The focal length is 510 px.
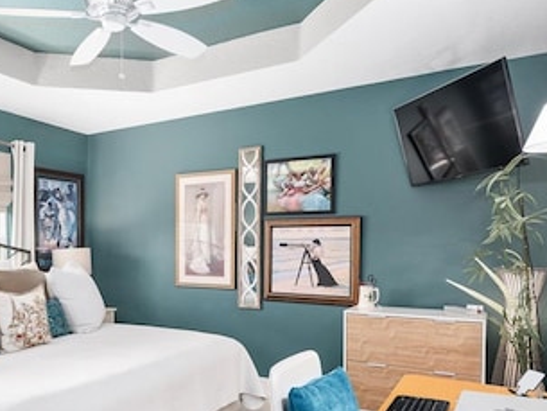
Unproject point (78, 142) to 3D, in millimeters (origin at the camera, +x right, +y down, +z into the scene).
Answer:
(-2054, -666, 5090)

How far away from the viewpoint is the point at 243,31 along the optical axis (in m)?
3.69

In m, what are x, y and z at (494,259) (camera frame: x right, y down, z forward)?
(1.44, 0.38, 3.85)

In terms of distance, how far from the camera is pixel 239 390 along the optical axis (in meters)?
3.32

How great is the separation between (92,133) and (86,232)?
1.05 meters

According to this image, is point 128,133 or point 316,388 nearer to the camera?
point 316,388

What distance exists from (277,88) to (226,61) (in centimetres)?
50

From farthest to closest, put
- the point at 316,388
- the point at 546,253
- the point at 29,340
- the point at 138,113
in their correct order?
the point at 138,113 → the point at 546,253 → the point at 29,340 → the point at 316,388

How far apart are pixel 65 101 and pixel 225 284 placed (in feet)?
6.91

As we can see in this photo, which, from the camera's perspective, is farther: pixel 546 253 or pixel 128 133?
pixel 128 133

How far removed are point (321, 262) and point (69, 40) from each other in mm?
2565

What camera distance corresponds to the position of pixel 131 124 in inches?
194

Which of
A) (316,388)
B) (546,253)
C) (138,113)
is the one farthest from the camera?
(138,113)

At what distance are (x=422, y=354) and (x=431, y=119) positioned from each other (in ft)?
5.14

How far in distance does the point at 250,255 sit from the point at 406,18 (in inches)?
87.1

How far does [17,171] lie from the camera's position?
4.12 meters

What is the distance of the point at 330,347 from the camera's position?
164 inches

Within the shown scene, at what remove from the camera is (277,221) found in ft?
14.4

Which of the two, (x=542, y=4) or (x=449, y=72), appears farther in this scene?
(x=449, y=72)

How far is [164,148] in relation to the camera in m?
4.89

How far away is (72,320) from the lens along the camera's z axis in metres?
3.35

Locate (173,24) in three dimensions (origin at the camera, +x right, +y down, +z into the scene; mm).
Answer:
(-685, -1201, 3407)

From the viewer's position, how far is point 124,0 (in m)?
2.51
